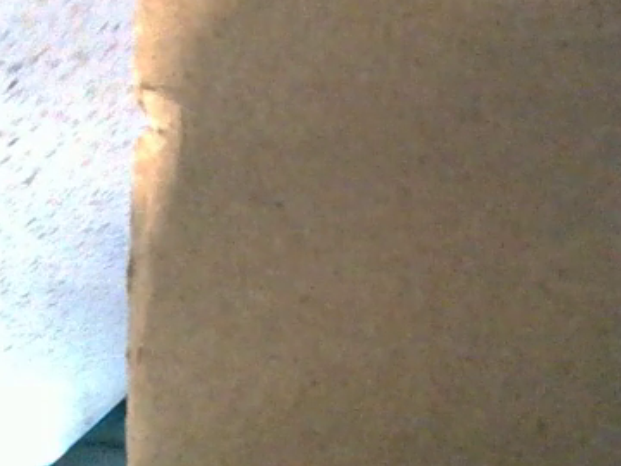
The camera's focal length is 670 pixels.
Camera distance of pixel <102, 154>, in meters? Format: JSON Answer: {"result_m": 0.24}
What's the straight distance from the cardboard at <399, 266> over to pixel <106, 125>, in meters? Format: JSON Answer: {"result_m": 0.19}
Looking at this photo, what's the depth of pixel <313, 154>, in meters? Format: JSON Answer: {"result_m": 0.05}
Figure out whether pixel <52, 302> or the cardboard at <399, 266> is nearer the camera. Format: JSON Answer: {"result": "cardboard at <399, 266>"}
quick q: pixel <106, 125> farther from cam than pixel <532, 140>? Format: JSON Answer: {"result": true}
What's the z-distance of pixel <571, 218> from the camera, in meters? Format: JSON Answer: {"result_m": 0.05}
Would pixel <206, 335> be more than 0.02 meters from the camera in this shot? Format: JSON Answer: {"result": true}
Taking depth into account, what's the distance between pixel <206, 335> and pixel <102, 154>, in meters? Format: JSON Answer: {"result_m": 0.20}
